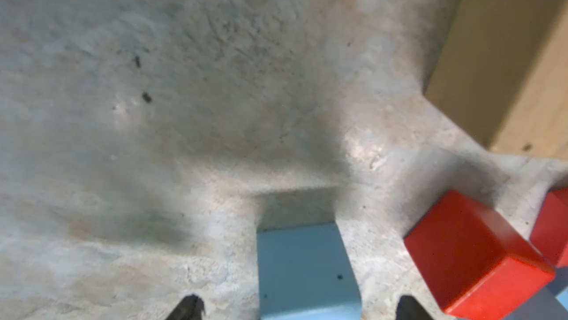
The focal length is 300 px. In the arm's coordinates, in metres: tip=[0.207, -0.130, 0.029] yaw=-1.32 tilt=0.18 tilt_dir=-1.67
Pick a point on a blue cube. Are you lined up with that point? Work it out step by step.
Blue cube: at (309, 294)
Where the gripper would land: (298, 306)
Gap right in the image ≈ 0.003 m
Gap up in the image ≈ 0.008 m
Image right, in the arm's axes = (cos(yaw), sin(yaw)) = (cos(-1.32), sin(-1.32)) = (0.248, -0.969)
Image up, in the arm's axes = (-sin(yaw), cos(yaw)) = (0.969, 0.248)
Move = gap right · image right + gap up · image up = 0.003 · (0.248, -0.969) + 0.008 · (0.969, 0.248) = (0.008, -0.001) m
Goal = tip + move = (0.207, -0.130) + (0.008, -0.001) = (0.215, -0.131) m
Length of the move = √(0.008² + (-0.001)²) = 0.008 m
Lined up (within 0.02 m)? 0.008 < 0.02, so yes
